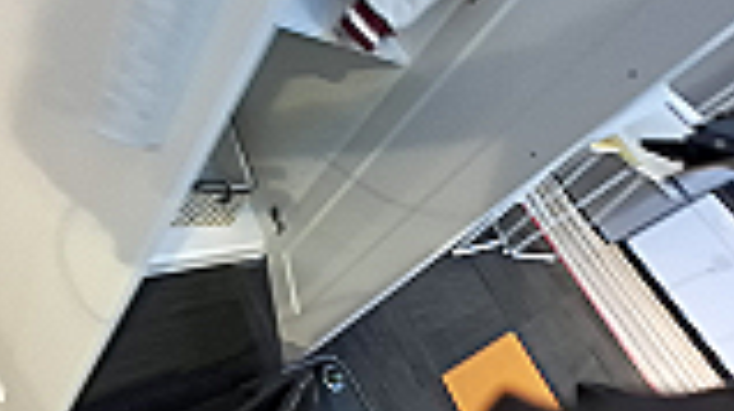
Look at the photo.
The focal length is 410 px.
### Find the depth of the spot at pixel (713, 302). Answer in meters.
~2.940 meters.

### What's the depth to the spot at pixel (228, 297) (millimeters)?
~1214 millimeters.

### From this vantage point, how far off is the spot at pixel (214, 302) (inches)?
~46.5 inches.

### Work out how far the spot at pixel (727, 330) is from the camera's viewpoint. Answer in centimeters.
~288.4 centimeters.

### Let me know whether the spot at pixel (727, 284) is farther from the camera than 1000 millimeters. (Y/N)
Y.

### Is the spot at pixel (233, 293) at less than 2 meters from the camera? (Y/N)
Y.

